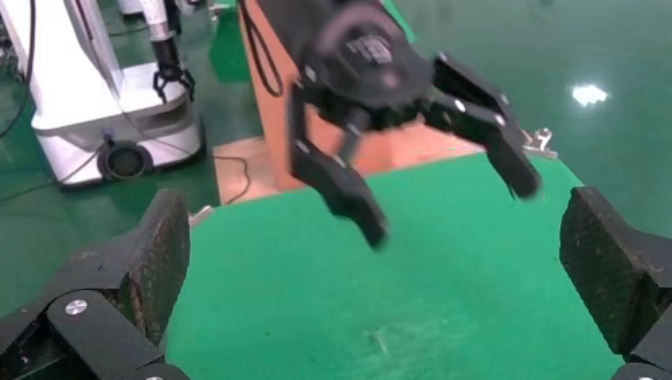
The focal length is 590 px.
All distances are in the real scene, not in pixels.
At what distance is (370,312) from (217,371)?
18.0 centimetres

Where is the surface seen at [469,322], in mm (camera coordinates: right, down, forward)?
(147, 146, 648)

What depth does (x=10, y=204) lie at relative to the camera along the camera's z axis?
2.236 m

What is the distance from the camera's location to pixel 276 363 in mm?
625

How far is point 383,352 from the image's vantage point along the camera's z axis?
626 mm

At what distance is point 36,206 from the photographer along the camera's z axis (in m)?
2.214

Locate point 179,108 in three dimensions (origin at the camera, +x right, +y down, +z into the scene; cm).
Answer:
(-56.5, -29.7, 211.8)

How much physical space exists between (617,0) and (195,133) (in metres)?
1.867

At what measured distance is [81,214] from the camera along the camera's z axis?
7.075ft

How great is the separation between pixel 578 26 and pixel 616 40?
0.179 metres

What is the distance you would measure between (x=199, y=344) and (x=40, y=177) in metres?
2.022

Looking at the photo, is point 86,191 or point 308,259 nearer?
point 308,259

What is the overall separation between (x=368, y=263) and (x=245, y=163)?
1457 millimetres

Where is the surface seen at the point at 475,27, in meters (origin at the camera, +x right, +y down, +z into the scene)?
(0.579, -0.678, 2.421)

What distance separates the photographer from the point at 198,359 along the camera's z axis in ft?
2.087

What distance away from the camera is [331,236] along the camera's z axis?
0.784m

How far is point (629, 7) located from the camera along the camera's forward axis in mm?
2433

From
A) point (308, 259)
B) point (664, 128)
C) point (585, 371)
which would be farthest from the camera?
point (664, 128)

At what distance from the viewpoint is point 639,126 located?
1.793m

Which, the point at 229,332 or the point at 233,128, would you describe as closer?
the point at 229,332

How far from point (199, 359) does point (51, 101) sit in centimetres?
165.7

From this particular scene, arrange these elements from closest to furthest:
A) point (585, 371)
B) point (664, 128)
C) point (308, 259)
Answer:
point (585, 371), point (308, 259), point (664, 128)

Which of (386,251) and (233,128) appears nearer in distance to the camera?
(386,251)
